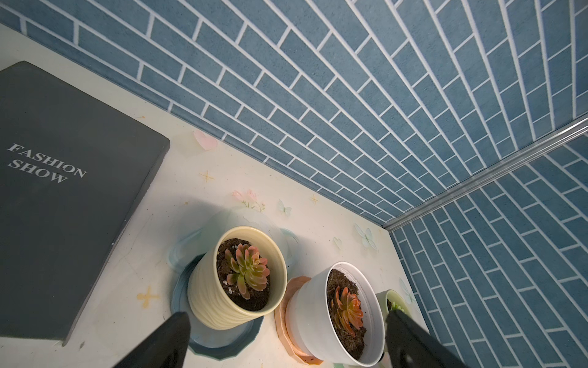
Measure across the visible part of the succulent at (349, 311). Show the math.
Real size ≈ 4.1 cm
Edge pixels: (335, 312), (362, 311)
Size in the image = √((362 − 335)² + (312 − 311)²) = 27 px
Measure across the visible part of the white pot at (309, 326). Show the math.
Real size ≈ 14.0 cm
Edge pixels: (299, 348), (377, 300)
Size in the image = √((377 − 299)² + (348 − 300)²) = 92 px
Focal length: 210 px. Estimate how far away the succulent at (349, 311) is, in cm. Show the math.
Distance = focal length × real size ÷ size in the image = 210 × 4.1 ÷ 27 = 31.9 cm
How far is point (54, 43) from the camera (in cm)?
36.7
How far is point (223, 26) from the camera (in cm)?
36.1
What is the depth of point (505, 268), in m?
0.622
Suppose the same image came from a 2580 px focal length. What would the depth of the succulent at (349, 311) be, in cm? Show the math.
Distance = focal length × real size ÷ size in the image = 2580 × 4.1 ÷ 27 = 391.8 cm
